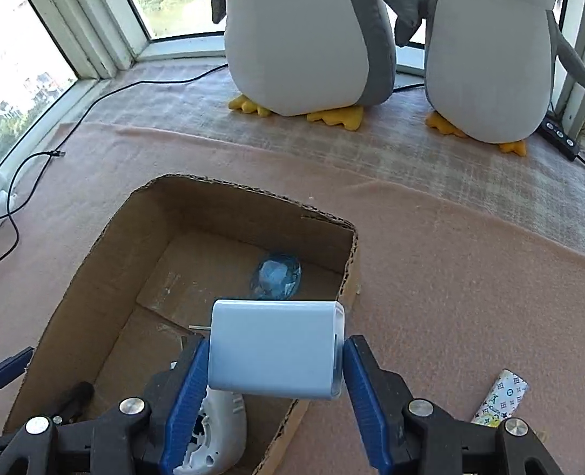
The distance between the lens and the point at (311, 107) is 12.3 inches.
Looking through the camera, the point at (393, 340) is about 7.9 inches away.
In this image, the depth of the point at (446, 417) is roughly 2.7 inches.
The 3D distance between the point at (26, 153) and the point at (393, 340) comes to 24.0 inches.
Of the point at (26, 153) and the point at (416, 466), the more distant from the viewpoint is the point at (26, 153).
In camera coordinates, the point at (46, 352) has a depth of 7.0 inches.
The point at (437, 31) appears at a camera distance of 8.6 inches.
